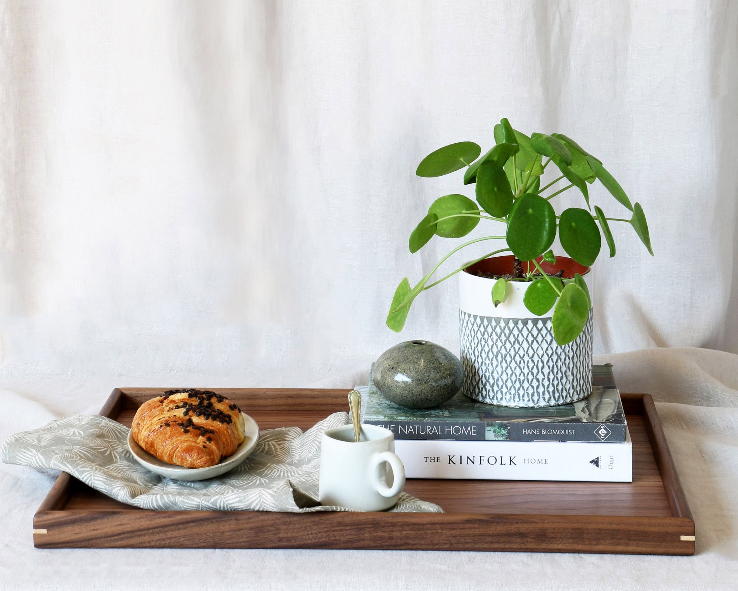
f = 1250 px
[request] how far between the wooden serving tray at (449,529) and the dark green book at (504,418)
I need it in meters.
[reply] Best guess: 0.164 m.
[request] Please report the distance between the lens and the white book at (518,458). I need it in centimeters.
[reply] Looks like 129.1 cm.
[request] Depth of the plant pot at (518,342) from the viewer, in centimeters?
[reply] Close to 131.7 cm.
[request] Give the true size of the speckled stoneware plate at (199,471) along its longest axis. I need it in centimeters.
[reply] It measures roughly 11.9 cm.
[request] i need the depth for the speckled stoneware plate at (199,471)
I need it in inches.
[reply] Looks like 49.4 in.
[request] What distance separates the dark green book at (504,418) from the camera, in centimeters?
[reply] I'd say 129.4 cm.
